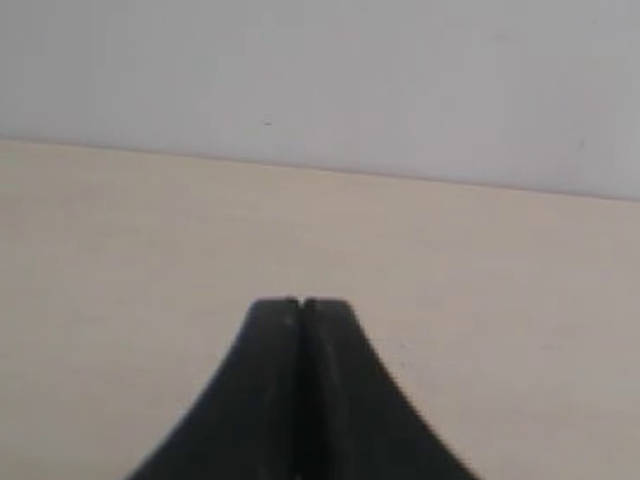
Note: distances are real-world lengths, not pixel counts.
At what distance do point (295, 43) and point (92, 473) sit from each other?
1.145ft

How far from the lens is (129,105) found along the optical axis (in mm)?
671

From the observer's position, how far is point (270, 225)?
60.8 cm

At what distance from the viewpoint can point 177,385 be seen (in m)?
0.456

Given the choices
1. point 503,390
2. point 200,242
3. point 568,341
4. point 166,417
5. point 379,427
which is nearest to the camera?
point 379,427

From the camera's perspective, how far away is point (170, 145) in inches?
27.17

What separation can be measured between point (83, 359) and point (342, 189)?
26.6 cm

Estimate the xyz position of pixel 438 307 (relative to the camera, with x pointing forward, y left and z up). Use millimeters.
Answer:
(541, -72, -41)

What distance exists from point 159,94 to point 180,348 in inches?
10.00

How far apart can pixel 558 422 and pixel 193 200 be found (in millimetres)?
296

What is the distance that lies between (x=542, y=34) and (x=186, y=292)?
315mm

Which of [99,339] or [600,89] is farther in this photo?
[600,89]

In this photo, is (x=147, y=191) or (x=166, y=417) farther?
(x=147, y=191)

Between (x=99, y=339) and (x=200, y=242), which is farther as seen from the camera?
(x=200, y=242)

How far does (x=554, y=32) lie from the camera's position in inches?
24.39

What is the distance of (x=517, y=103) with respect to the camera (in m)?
0.654

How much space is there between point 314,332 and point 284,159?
592 millimetres

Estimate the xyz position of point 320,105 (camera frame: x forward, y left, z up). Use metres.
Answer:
(0.663, 0.000, 0.104)

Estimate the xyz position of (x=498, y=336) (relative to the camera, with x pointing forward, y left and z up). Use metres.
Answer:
(0.522, -0.104, -0.055)

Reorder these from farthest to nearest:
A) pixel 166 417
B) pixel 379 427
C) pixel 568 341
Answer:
1. pixel 568 341
2. pixel 166 417
3. pixel 379 427

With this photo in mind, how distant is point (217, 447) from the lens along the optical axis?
3.22 inches

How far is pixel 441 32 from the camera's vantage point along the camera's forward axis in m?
0.623

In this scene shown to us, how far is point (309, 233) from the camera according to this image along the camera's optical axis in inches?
23.78
